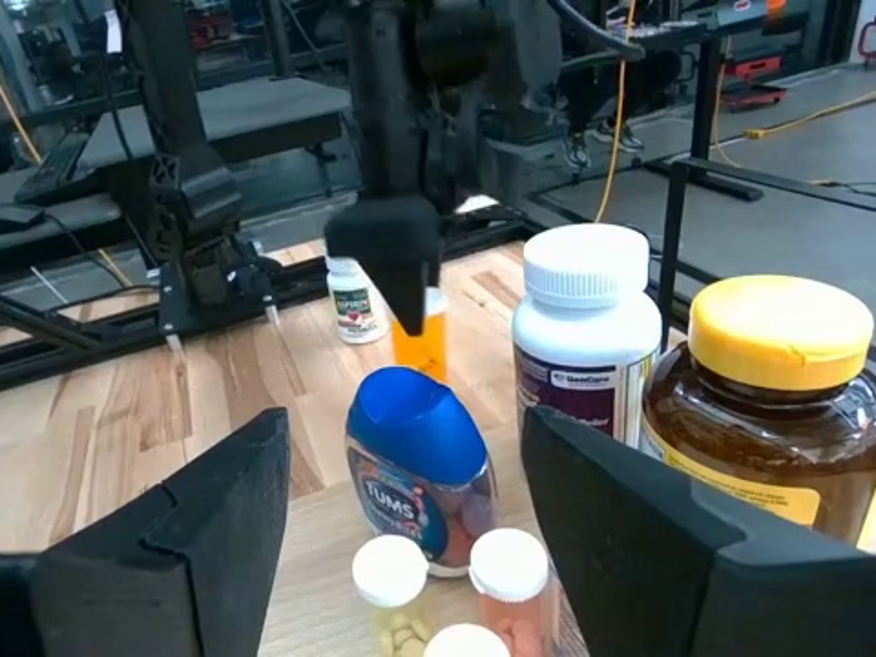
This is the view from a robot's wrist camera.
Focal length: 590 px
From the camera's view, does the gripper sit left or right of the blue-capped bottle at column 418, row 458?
left
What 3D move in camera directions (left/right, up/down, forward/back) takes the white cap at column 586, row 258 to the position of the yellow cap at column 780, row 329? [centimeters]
2.7 cm right; 2.9 cm down; 7.3 cm back
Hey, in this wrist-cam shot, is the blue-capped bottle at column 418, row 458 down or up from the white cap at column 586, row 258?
down
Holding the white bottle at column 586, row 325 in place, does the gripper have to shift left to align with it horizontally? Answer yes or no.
no
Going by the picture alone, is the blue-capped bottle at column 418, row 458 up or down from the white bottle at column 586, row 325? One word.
down
